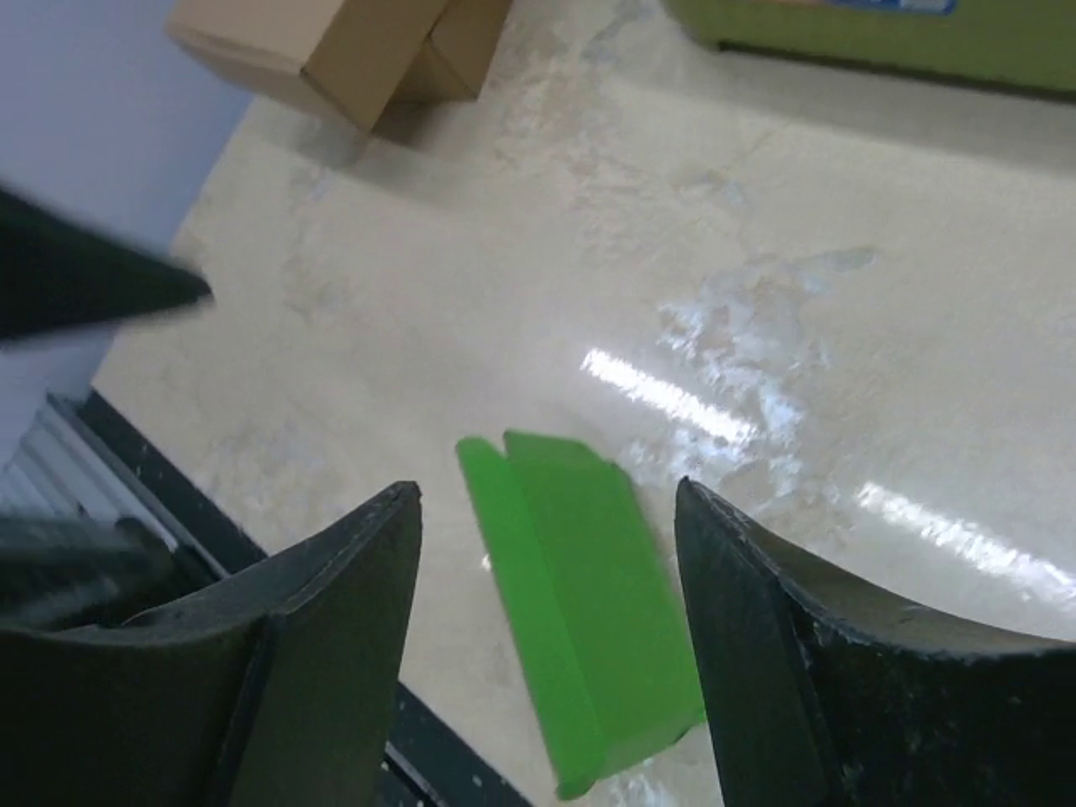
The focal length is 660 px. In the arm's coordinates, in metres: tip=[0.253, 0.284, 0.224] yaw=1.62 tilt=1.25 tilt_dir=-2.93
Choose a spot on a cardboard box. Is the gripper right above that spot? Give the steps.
Cardboard box: at (327, 58)
Going straight down, the gripper lands at: (733, 576)
Error right in the image ≈ -0.185 m
Error up in the image ≈ 0.296 m
Image right, in the arm's axes = (cos(yaw), sin(yaw)) = (cos(1.62), sin(1.62)) = (-0.049, 0.999)
Image up, in the arm's axes = (-sin(yaw), cos(yaw)) = (-0.999, -0.049)
Move = error right × image right + error up × image up = -0.185 × (-0.049, 0.999) + 0.296 × (-0.999, -0.049) = (-0.287, -0.199) m
Target = tip + move = (0.253, 0.284) + (-0.287, -0.199) = (-0.034, 0.085) m
Length of the move = √((-0.287)² + (-0.199)²) = 0.349 m
Lined up (within 0.02 m)? 0.349 ≥ 0.02, so no
